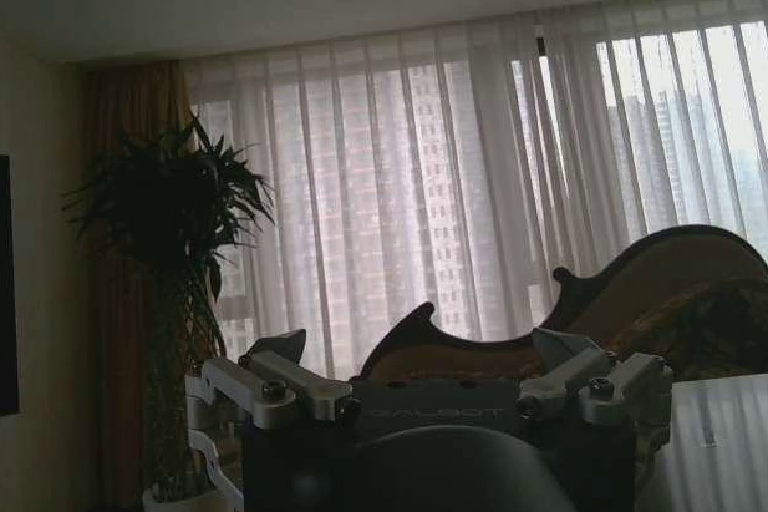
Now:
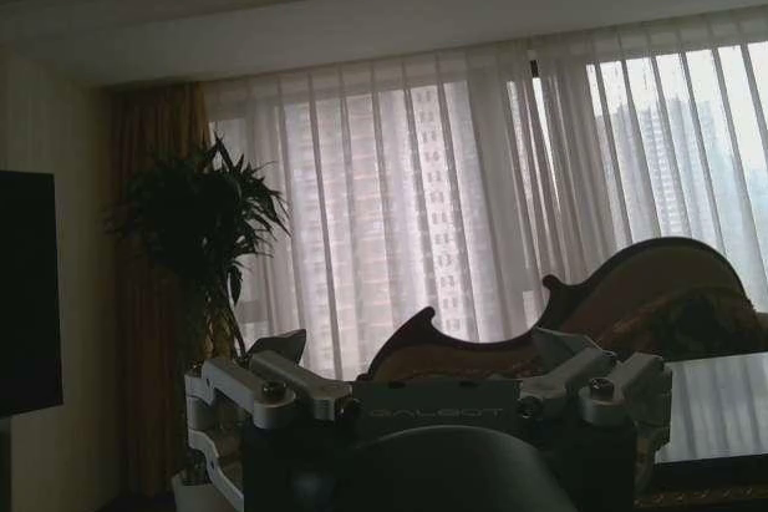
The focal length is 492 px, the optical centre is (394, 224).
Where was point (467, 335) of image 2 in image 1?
[469, 331]
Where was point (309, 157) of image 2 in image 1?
[299, 145]
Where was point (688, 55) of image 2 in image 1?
[708, 32]
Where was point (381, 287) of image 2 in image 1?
[377, 281]
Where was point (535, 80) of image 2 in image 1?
[542, 59]
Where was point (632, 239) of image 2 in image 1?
[648, 230]
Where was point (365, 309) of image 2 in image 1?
[359, 305]
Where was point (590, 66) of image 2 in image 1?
[601, 44]
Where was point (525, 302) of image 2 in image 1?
[531, 297]
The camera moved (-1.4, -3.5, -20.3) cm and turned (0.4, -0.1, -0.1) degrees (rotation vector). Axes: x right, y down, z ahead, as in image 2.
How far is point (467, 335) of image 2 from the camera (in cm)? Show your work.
In image 1: (469, 331)
Lens distortion: small
Without the rotation = (469, 331) rotated by (-0.4, 0.1, 0.1) degrees = (470, 335)
Shift in x = 470 - 467 = 3 px, too small to triangulate
Depth ~ 271.5 cm
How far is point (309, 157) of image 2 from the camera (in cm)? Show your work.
In image 1: (299, 145)
Lens distortion: small
Without the rotation = (299, 145) rotated by (-0.4, 0.1, 0.1) degrees = (300, 148)
Shift in x = 300 - 309 = -9 px, too small to triangulate
Depth ~ 288.0 cm
